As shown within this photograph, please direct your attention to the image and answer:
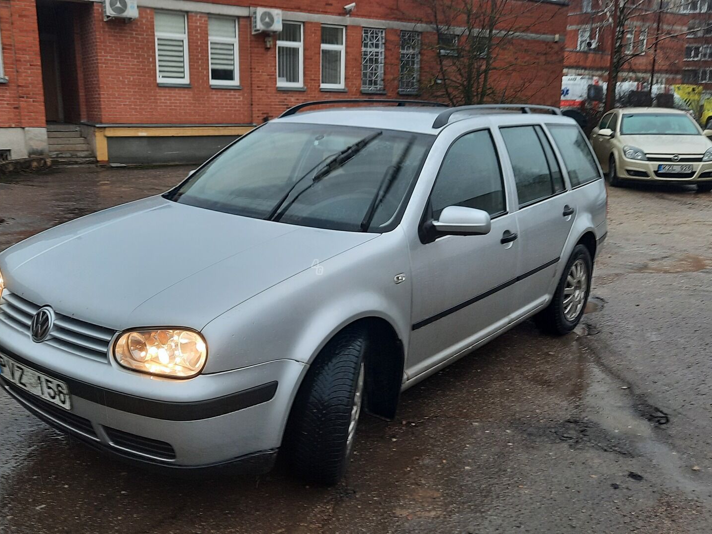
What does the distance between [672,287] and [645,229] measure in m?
3.42

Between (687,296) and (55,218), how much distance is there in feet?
25.4

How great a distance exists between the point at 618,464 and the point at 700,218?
8.78 metres

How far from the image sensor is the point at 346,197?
11.7ft

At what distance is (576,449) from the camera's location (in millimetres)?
3617

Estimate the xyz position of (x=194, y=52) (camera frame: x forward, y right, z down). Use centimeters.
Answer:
(1743, -405, -536)

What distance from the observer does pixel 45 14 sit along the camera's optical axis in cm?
1776

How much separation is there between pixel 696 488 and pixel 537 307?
5.68ft

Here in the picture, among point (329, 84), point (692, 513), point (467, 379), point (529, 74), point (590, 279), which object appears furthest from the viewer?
point (529, 74)

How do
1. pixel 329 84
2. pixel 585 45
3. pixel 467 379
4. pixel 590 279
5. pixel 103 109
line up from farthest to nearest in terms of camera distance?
1. pixel 585 45
2. pixel 329 84
3. pixel 103 109
4. pixel 590 279
5. pixel 467 379

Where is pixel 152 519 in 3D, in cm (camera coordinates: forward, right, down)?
(283, -83, 103)

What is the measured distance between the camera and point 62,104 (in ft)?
60.6

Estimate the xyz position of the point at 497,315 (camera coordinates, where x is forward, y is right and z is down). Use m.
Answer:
(4.28, 0.84, 0.29)

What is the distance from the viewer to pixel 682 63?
153ft

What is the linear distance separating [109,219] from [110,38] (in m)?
14.1

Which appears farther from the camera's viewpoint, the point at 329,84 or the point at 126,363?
the point at 329,84

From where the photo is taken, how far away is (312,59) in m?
19.4

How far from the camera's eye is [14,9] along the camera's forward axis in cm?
1451

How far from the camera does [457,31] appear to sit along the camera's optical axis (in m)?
21.8

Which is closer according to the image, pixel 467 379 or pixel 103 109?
pixel 467 379

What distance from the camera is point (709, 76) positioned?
52972mm

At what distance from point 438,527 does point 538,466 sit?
30.1 inches
